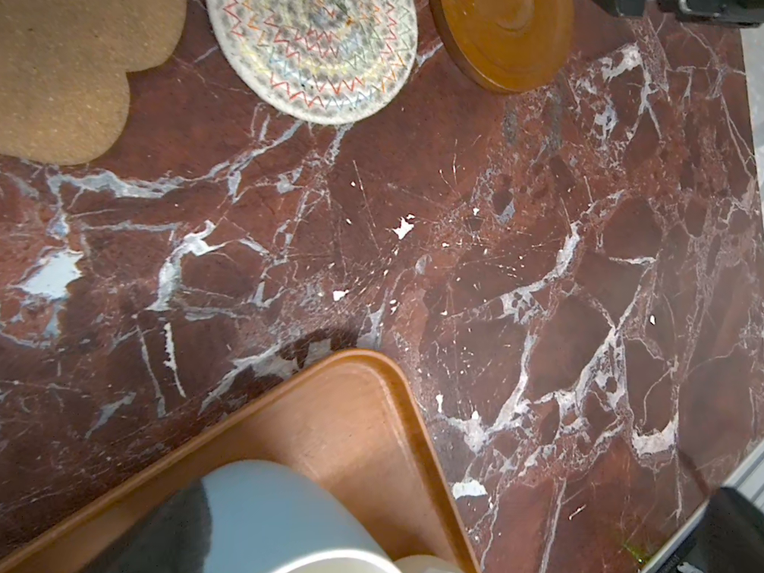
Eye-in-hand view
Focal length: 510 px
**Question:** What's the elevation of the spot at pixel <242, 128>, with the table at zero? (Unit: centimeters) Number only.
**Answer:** 0.0

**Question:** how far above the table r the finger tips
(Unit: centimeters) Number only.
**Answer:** 17.8

